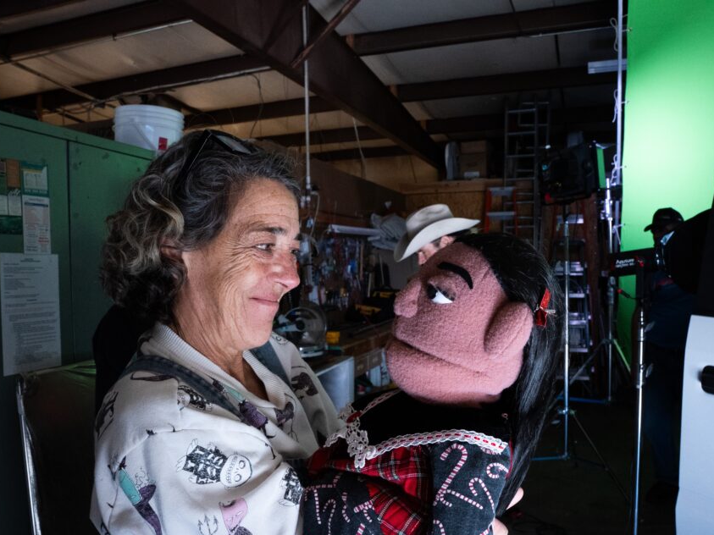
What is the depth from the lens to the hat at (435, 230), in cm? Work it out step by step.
Edge pixels: (397, 262), (462, 217)
Physical span parallel to the image plane ≈ 32.3 cm
Span in the image = √((462 − 397)² + (262 − 217)²) = 79 px
Focal length ≈ 580 px
Distance = focal length × physical span / span in the image = 580 × 32.3 / 79 = 237.1 cm
